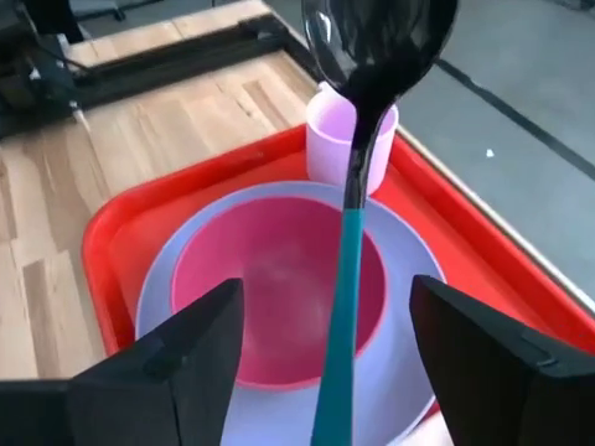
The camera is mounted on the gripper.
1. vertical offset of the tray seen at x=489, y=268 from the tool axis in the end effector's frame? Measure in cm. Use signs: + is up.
-11.6
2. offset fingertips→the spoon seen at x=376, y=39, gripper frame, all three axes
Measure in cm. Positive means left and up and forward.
(-1.2, 6.4, 1.6)
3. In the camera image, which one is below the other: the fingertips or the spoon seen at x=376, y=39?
The fingertips
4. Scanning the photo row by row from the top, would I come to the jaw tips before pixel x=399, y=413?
Yes
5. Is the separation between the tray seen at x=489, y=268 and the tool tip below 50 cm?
Yes
